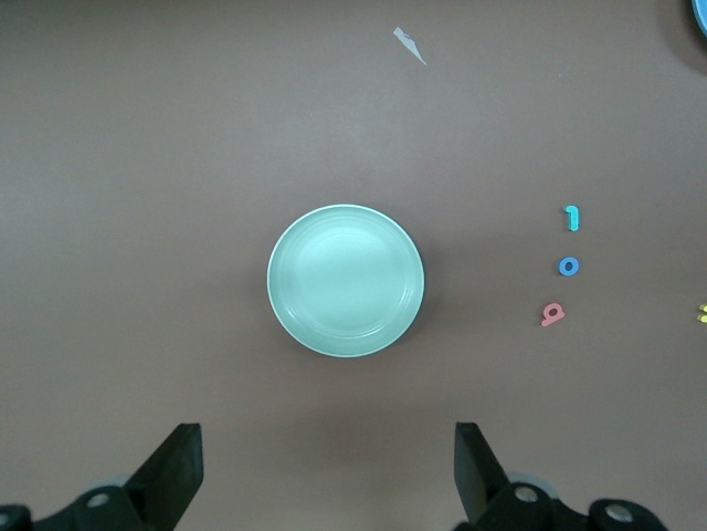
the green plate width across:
19.8 cm
